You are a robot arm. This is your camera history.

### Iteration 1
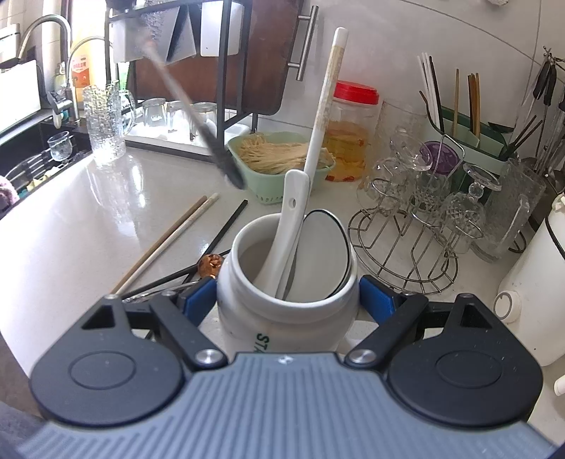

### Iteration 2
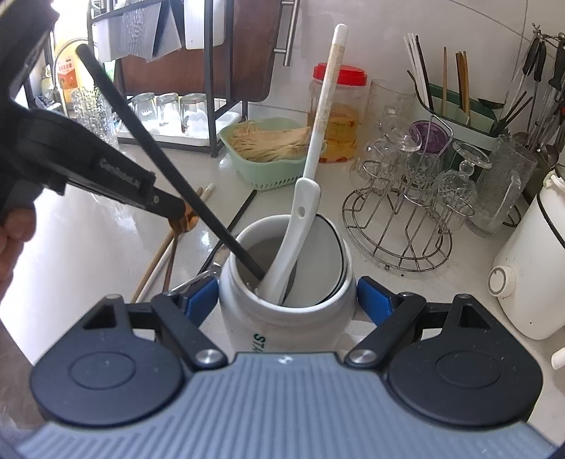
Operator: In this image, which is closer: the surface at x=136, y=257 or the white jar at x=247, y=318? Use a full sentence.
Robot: Between the surface at x=136, y=257 and the white jar at x=247, y=318, the one closer to the camera is the white jar at x=247, y=318.
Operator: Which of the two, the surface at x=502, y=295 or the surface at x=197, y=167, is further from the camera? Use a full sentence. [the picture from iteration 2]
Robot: For the surface at x=502, y=295 versus the surface at x=197, y=167, the deeper object is the surface at x=197, y=167.
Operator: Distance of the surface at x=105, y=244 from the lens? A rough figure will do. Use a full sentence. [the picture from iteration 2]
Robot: From the lens, the surface at x=105, y=244 is about 28 cm away.
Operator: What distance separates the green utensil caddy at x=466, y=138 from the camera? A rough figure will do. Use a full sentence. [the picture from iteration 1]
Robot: As far as I can tell, the green utensil caddy at x=466, y=138 is 35 cm from the camera.
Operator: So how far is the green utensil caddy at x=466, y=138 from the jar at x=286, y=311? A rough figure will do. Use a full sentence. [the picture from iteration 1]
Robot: Taking depth into account, the green utensil caddy at x=466, y=138 and the jar at x=286, y=311 are 43 cm apart.
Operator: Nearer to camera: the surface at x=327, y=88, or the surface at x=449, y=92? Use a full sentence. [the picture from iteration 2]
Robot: In the comparison between the surface at x=327, y=88 and the surface at x=449, y=92, the closer to the camera is the surface at x=327, y=88.
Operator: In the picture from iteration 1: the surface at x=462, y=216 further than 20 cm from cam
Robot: Yes
